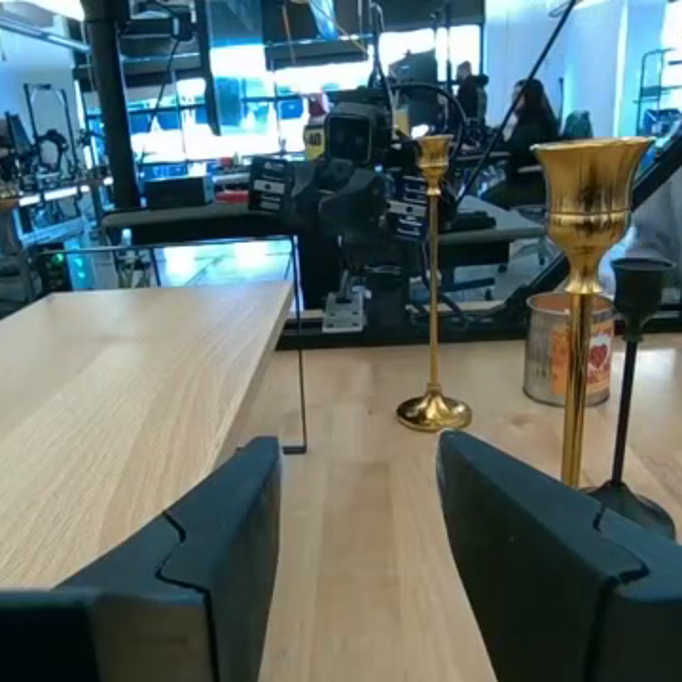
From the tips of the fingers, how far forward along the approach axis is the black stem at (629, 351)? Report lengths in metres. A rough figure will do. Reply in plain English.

Measured along the approach axis, the fingertips are short of the black stem at (629, 351) by 0.23 m.

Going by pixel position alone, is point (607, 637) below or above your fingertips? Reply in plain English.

In the photo, point (607, 637) is below the fingertips.

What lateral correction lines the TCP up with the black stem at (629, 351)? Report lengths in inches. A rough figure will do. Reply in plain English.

The side offset from the fingertips to the black stem at (629, 351) works out to 7 in right.

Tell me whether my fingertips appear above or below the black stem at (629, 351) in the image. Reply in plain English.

In the image, the fingertips are below the black stem at (629, 351).

